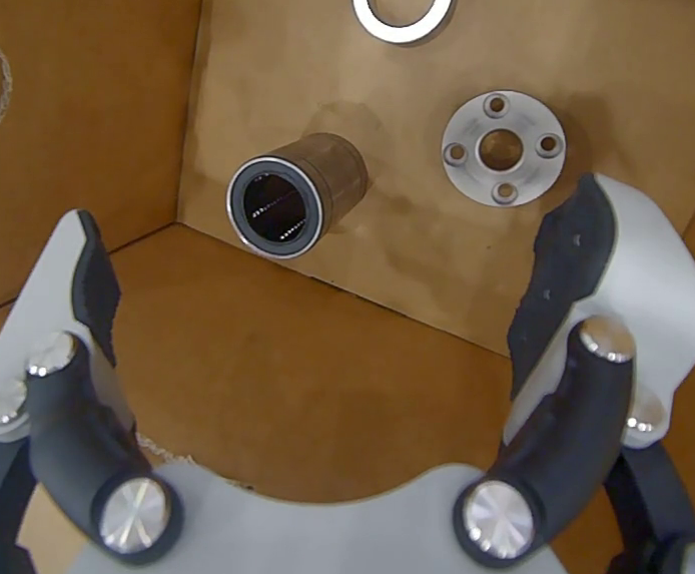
between the surface at <188, 197> and the surface at <393, 30> which is further from camera
Of the surface at <188, 197> and the surface at <393, 30>, the camera is farther from the surface at <188, 197>.
How far from the surface at <265, 375> is the surface at <468, 140>? In millimetres, please. A rough figure will do.
The estimated distance from the surface at <265, 375> to the surface at <468, 140> is 148 millimeters.
Say which is more distant from the camera: the surface at <220, 436> or the surface at <265, 375>.
Comparing the surface at <220, 436> with the surface at <265, 375>, the object at greater depth is the surface at <265, 375>.
At what distance from the camera does the drilled round flange located at <502, 145> appear? In millimetres, please. A rough figure will do.
The range from the camera to the drilled round flange located at <502, 145> is 225 millimeters.
Is the surface at <468, 140> nearer to the camera than the surface at <570, 255>, or the other way round?
Between the surface at <570, 255> and the surface at <468, 140>, the one closer to the camera is the surface at <570, 255>.
